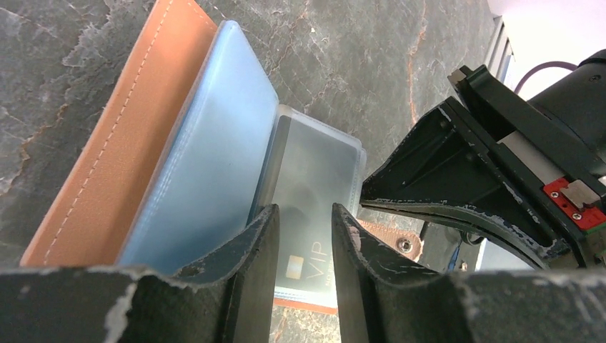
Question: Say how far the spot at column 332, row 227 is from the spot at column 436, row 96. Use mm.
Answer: approx 247 millimetres

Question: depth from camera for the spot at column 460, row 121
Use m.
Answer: I'd say 0.161 metres.

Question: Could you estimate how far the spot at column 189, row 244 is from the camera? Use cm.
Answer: 11.1 centimetres or so.

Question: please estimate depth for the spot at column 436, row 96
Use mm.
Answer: The depth is 322 millimetres.

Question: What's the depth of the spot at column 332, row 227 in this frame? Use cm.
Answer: Close to 13.5 centimetres.

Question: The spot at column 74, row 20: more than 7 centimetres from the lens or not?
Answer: yep

